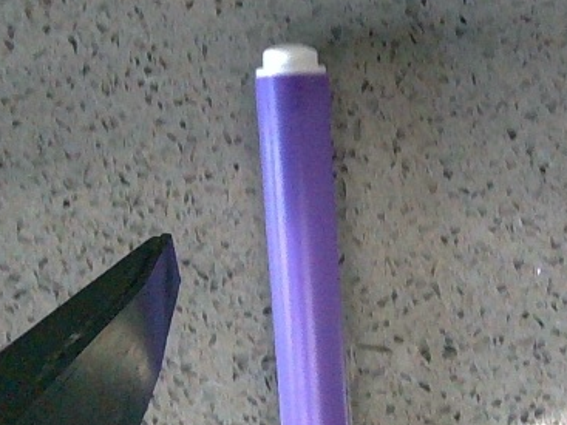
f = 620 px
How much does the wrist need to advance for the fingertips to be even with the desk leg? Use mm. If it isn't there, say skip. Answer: skip
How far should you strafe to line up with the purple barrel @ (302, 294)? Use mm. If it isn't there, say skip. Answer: 22 mm left
